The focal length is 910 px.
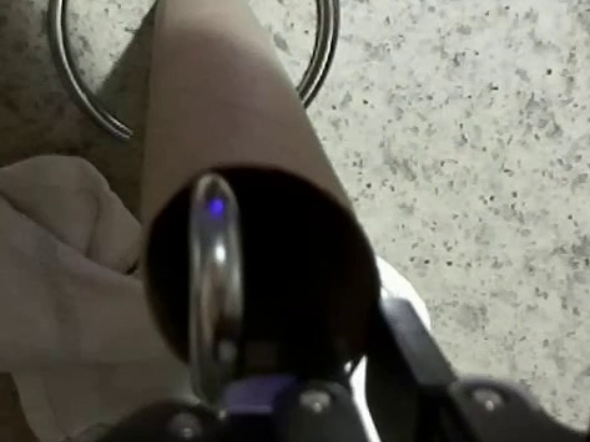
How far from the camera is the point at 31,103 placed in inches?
17.14

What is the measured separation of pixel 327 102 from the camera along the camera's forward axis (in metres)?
0.454

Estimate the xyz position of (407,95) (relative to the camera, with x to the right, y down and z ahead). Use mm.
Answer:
(53, -61, 456)

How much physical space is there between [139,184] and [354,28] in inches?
5.07

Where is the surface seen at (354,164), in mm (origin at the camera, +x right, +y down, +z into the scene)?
(29, -28, 467)

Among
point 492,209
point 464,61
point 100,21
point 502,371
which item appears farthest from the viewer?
point 502,371

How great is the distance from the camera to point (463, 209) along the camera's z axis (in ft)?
1.579

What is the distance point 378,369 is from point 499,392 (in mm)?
33

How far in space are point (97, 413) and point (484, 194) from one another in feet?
0.760

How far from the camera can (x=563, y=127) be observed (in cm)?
47.1

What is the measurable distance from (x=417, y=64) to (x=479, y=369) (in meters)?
0.175

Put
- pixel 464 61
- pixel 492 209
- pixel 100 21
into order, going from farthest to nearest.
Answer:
pixel 492 209 > pixel 464 61 > pixel 100 21

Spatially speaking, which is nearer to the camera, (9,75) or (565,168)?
(9,75)

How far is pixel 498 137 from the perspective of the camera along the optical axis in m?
0.470

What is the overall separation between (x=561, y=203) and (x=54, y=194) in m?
0.255

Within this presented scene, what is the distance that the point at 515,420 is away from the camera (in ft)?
0.415

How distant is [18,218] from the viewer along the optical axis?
434 millimetres

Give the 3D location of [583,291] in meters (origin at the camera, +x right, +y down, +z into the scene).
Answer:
(0.150, 0.038, 0.506)

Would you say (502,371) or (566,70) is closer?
(566,70)

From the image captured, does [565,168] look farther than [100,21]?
Yes

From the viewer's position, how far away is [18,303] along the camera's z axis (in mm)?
445

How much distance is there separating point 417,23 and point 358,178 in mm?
80

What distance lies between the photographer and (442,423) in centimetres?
12.9
